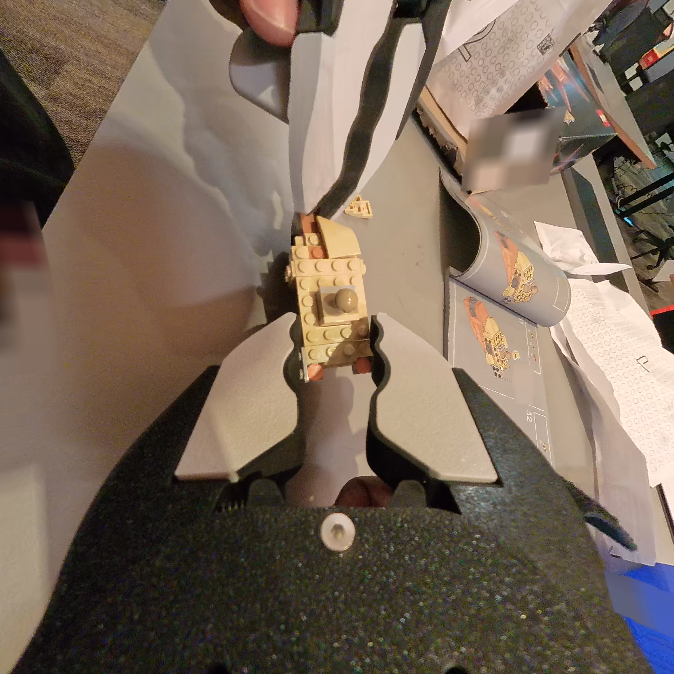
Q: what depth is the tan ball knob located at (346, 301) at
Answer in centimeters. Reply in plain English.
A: Around 11.2 centimeters.
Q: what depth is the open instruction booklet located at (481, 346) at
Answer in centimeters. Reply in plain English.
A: Around 24.4 centimeters.
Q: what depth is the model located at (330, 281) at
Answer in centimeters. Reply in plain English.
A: Around 13.3 centimeters.
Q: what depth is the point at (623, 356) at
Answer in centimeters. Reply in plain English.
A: Around 30.1 centimeters.
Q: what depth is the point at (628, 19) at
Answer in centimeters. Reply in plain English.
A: Around 217.8 centimeters.
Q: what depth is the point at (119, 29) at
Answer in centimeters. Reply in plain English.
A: Around 111.2 centimeters.
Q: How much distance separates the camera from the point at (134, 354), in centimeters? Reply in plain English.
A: It's roughly 13.1 centimeters from the lens.
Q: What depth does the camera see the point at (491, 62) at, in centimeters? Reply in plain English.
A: The point at (491, 62) sits about 29.7 centimeters away.
